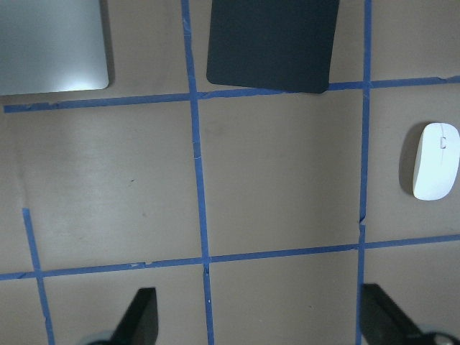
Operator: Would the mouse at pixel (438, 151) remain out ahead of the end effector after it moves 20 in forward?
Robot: no
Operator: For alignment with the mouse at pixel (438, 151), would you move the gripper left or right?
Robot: right
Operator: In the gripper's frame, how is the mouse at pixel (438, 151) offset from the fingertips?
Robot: right 10.8 in; up 2.3 in; forward 12.1 in
